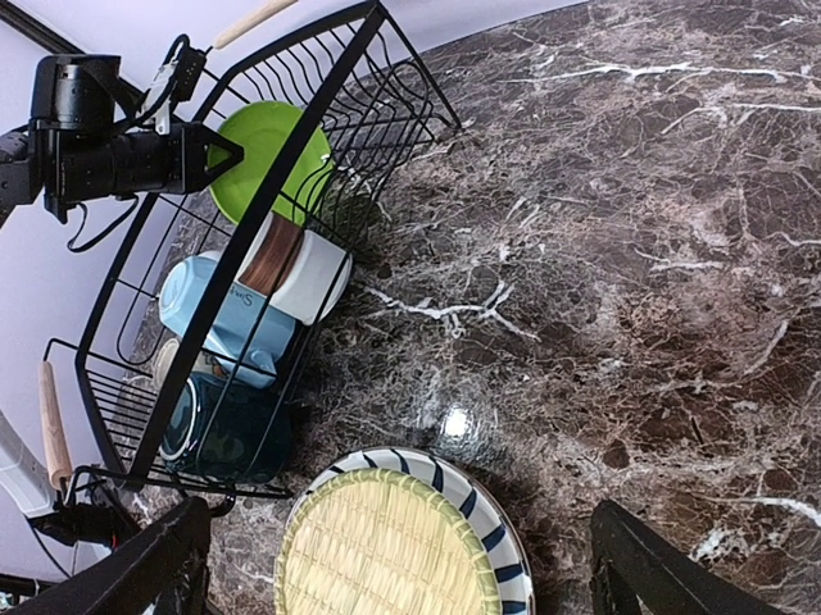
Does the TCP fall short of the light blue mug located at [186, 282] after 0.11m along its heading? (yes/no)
Yes

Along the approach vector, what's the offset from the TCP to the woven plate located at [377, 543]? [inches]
3.9in more.

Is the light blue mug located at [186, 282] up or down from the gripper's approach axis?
Move down.

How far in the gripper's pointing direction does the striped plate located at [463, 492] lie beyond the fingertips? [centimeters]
10.9cm along the approach axis.

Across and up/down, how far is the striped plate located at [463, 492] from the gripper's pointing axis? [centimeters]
It's 3.7cm right and 11.4cm down.

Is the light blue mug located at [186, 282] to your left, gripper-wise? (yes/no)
Yes

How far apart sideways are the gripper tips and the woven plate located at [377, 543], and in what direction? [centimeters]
For the woven plate located at [377, 543]: 1.4cm left.

